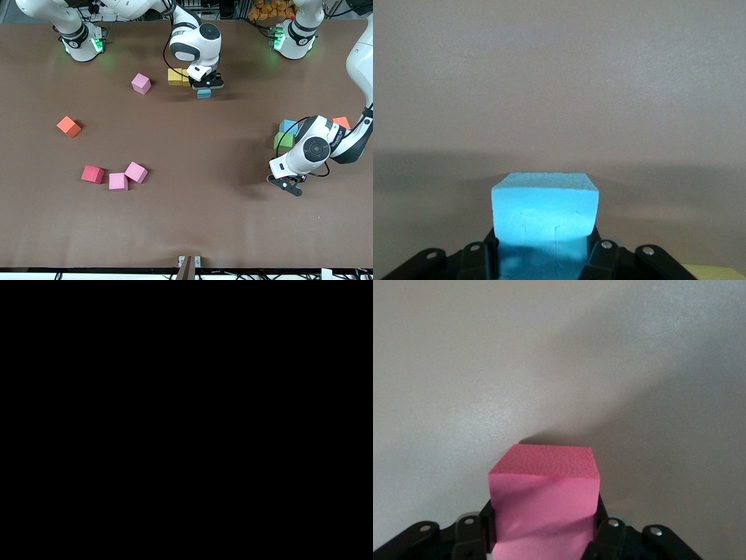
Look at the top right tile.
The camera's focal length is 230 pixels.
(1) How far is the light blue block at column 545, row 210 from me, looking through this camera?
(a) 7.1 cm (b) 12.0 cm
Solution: (b)
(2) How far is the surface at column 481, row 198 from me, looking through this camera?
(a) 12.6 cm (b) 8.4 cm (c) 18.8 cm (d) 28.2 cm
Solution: (c)
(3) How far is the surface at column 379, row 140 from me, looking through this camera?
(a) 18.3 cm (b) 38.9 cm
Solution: (a)
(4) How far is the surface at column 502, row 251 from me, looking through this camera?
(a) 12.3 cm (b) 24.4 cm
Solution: (a)
